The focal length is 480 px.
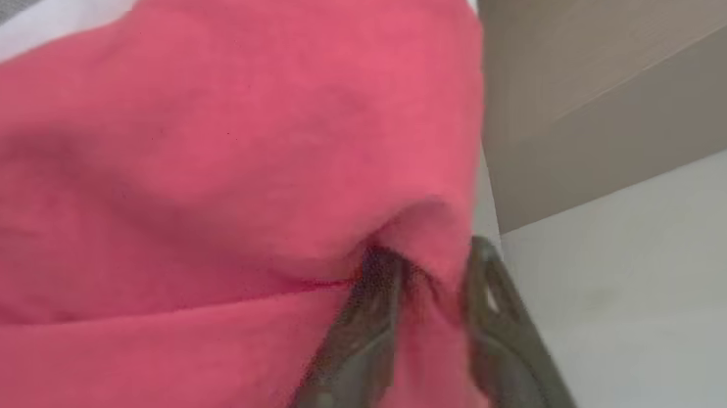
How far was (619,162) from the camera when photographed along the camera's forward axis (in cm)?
43.0

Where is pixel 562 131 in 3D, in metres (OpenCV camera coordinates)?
(0.164, -0.060, 0.382)

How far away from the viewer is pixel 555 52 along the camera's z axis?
368 mm

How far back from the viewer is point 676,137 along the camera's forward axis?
387 millimetres

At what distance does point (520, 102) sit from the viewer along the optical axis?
0.396m

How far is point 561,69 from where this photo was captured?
0.363 m

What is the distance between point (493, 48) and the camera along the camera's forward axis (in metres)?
0.424

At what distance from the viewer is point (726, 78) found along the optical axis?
1.031 feet

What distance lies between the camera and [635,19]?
315 mm

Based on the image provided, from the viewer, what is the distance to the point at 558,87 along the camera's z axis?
1.200ft
